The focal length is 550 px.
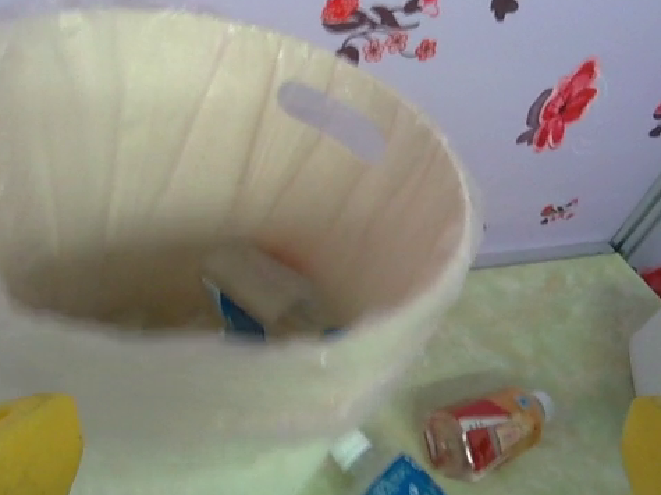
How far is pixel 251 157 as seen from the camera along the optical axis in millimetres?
410

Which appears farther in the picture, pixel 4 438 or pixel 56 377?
pixel 56 377

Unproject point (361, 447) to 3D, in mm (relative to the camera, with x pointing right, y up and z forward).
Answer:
(24, -158, 440)

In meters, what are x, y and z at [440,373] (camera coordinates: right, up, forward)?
(0.114, -0.130, 0.570)

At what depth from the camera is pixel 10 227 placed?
0.331 m

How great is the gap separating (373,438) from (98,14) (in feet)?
1.311

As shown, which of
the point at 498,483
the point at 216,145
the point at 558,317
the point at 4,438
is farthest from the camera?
the point at 558,317

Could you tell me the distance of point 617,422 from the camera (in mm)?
581

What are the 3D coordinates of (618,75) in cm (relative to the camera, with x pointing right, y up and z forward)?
(32.7, 19.5, 60.0)

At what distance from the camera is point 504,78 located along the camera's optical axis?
0.545m

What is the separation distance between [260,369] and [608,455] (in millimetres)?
510

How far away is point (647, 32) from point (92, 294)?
61.1 cm

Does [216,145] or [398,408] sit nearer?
[216,145]

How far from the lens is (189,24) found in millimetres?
346

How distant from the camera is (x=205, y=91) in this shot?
1.233 ft

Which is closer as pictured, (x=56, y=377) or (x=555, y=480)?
(x=56, y=377)

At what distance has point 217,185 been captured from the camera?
426 millimetres

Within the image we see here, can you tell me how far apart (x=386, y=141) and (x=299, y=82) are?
0.076 meters

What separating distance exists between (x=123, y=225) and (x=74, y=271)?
48 millimetres

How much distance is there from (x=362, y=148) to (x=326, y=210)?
0.195ft

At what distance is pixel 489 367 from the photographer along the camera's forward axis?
1.944 ft

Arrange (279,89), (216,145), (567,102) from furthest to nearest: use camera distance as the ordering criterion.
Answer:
(567,102)
(216,145)
(279,89)

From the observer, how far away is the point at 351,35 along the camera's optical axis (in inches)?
17.84
